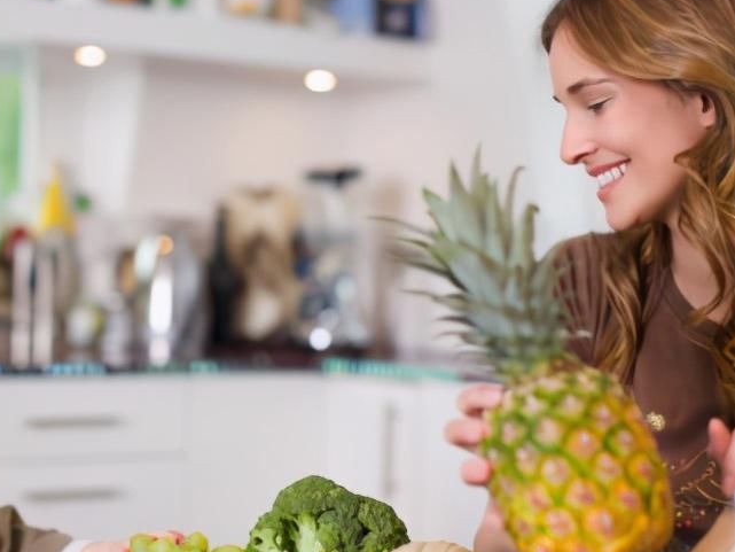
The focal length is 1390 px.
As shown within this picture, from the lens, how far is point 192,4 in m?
4.01

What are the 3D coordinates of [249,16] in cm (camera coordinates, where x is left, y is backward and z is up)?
(34, -406, 76)

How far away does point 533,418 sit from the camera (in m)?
1.00

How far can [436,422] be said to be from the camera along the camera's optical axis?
3428mm

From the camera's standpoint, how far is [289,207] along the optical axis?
14.2 feet

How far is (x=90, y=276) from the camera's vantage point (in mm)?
4072

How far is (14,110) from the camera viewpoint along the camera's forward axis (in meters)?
4.22

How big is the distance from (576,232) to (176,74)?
4.64ft

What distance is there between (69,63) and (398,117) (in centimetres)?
104

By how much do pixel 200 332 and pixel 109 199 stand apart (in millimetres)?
500

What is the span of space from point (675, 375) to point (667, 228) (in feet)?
0.58

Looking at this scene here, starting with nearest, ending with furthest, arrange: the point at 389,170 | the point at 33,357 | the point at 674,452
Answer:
the point at 674,452, the point at 33,357, the point at 389,170

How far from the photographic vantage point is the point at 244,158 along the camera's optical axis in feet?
14.7

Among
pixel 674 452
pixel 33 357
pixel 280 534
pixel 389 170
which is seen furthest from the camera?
pixel 389 170

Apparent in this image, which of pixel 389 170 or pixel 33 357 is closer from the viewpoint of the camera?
pixel 33 357

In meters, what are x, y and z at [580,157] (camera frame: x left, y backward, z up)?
(-0.22, -1.42, 0.12)

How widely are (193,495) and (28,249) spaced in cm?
85

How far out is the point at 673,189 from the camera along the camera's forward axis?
149 centimetres

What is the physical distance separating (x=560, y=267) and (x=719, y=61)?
44 centimetres

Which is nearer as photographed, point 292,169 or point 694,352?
point 694,352

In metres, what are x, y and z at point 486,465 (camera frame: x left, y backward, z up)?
(-0.09, -1.05, -0.14)

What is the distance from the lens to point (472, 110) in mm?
4107

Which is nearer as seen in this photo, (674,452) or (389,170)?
(674,452)
